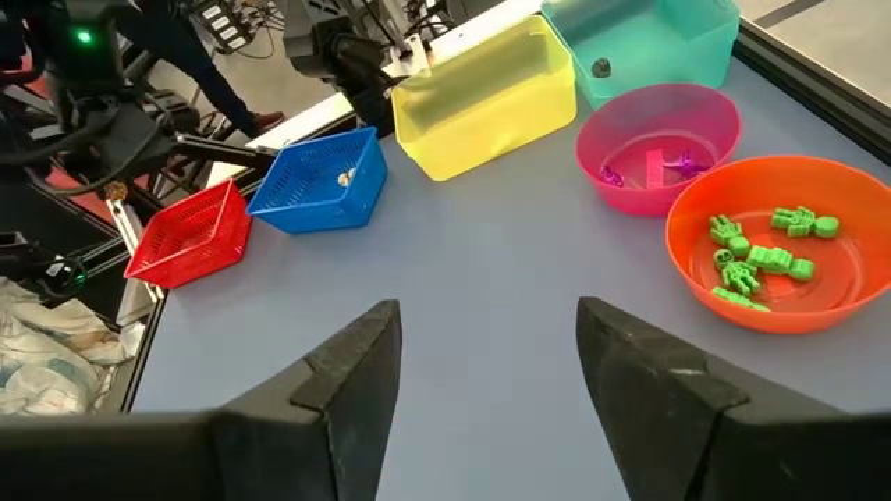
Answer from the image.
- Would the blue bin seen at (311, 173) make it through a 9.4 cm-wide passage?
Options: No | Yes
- No
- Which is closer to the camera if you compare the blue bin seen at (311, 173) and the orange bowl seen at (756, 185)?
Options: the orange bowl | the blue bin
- the orange bowl
